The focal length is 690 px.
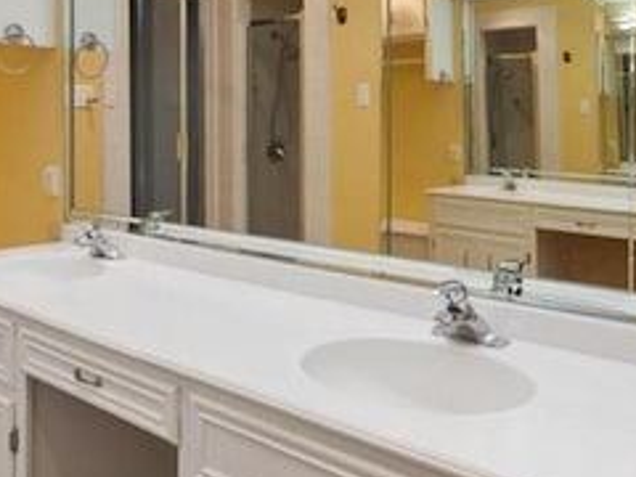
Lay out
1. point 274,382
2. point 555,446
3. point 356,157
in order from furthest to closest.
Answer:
point 356,157, point 274,382, point 555,446

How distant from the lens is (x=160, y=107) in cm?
229

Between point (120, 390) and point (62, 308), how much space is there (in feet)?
1.06

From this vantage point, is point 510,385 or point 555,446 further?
point 510,385

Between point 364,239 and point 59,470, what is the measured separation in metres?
0.96

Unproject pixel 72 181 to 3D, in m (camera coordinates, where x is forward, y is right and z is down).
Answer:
(2.52, -0.92, -0.23)

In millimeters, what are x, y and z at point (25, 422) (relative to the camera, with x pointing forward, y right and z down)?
(1724, -716, 430)

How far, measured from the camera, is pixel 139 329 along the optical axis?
151 cm

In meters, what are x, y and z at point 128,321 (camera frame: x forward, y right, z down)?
(1.56, -0.43, 0.17)

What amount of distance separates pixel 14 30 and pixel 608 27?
76.1 inches

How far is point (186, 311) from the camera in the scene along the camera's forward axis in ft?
5.46

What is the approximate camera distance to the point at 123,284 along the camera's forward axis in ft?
6.35

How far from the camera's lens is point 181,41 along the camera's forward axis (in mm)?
2193

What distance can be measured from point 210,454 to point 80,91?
1.63 m

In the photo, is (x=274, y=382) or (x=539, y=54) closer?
(x=274, y=382)

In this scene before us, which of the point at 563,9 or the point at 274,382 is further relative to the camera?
the point at 563,9

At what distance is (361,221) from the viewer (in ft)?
5.94

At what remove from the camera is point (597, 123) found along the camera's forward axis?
1443 millimetres

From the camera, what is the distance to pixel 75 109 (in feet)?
8.08

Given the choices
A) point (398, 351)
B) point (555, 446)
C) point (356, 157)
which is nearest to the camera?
point (555, 446)

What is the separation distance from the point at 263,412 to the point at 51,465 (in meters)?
0.90

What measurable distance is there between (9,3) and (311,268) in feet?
4.84

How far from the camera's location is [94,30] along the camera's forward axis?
236cm
